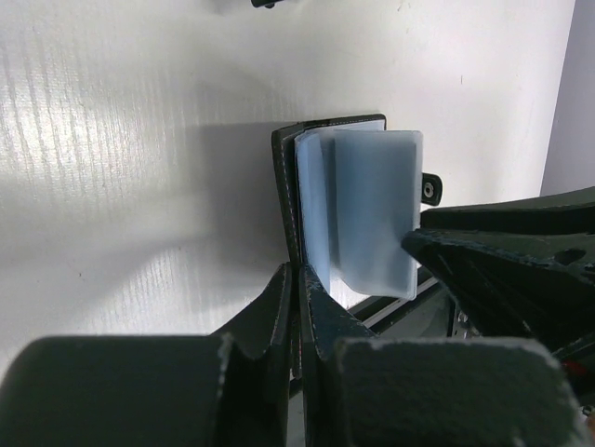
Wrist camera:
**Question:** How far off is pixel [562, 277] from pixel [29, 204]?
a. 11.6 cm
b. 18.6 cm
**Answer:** b

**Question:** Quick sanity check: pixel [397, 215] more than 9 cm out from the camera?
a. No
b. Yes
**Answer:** b

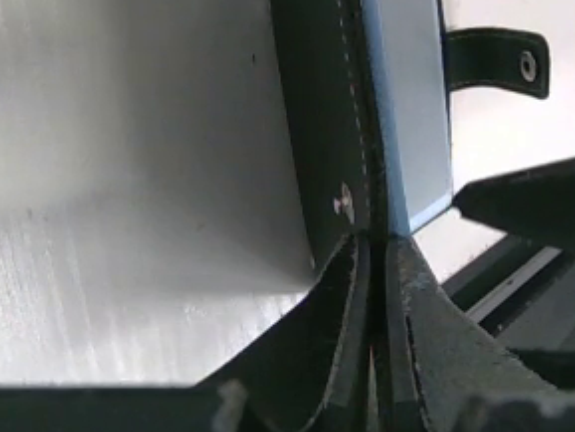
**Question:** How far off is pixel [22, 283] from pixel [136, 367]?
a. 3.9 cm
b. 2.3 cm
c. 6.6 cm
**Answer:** a

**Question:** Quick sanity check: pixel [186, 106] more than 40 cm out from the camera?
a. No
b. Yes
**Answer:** a

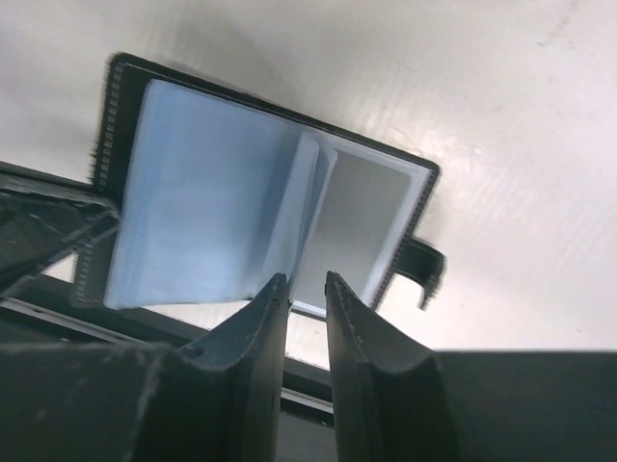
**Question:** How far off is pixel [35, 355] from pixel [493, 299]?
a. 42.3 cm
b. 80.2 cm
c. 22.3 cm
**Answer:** c

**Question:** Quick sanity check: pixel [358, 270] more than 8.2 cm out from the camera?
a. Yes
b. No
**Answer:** a

